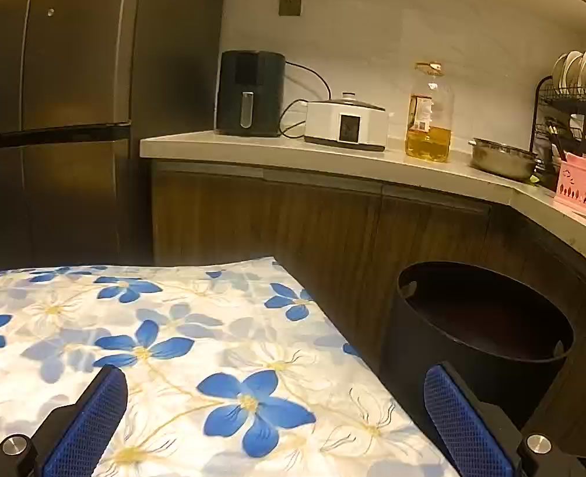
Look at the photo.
The picture puts the blue-flowered tablecloth near (x=138, y=355) at a depth of 31.6cm.
In this image, the depth of the dark fridge near (x=44, y=93) is roughly 75.8cm.
Between the bin near (x=476, y=331) and the spot at (x=359, y=224), the one more in the foreground is the bin near (x=476, y=331).
The distance from the camera to the spot at (x=289, y=132) minus the distance to the spot at (x=423, y=90) comes out to 22.8cm.
